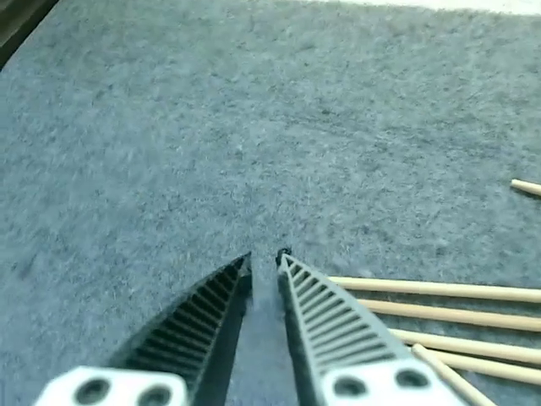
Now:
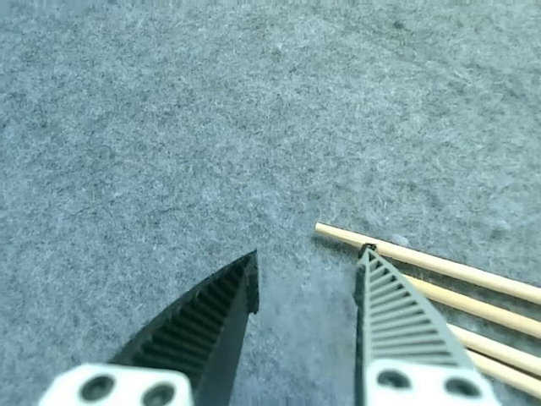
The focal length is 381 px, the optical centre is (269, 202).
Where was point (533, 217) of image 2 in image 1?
[466, 231]
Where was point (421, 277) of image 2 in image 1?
[389, 299]
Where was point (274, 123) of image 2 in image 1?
[247, 205]
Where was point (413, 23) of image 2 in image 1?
[337, 107]
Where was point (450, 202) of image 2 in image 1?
[397, 234]
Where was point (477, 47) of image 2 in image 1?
[389, 114]
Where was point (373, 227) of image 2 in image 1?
[342, 269]
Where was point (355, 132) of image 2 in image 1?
[312, 198]
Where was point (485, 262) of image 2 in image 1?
[437, 275]
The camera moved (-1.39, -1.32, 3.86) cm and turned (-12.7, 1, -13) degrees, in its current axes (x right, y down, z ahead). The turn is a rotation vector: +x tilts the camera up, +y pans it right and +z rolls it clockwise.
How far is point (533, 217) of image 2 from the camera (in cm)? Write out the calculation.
Same point in image 1: (466, 231)
Lens distortion: small
With the camera's turn undone = (466, 231) rotated by (12.7, -1, 13) degrees = (455, 190)
Shift in x = 455 − 533 = -78 px
Pixels from centre = 455 − 269 = 186 px
Depth = (focal length × move right − pixels from centre × move ahead) / shift = (381 × (-1.39) − 186 × 3.86) / (-78) = (-529.59 − 717.96) / (-78) = -1247.55 / (-78) = 16.0 cm
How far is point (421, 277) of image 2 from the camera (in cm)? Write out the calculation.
Same point in image 1: (389, 299)
Lens distortion: small
With the camera's turn undone = (389, 299) rotated by (12.7, -1, 13) degrees = (363, 235)
Shift in x = 363 − 421 = -58 px
Pixels from centre = 363 − 269 = 94 px
Depth = (focal length × move right − pixels from centre × move ahead) / shift = (381 × (-1.39) − 94 × 3.86) / (-58) = (-529.59 − 362.84) / (-58) = -892.43 / (-58) = 15.4 cm
